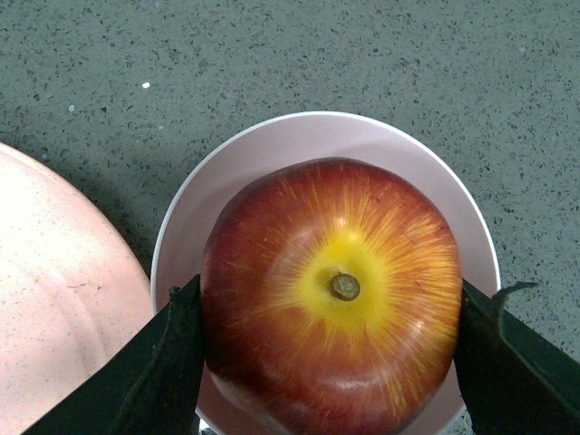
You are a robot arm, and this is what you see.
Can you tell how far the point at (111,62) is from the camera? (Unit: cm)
It's about 17.2 cm away.

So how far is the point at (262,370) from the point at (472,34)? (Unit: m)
Roughly 0.228 m in a straight line.

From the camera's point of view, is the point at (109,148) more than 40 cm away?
nope

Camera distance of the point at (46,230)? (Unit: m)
It's roughly 0.137 m from the lens.

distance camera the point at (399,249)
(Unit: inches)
It's about 3.2 in away.

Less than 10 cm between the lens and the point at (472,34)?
nope

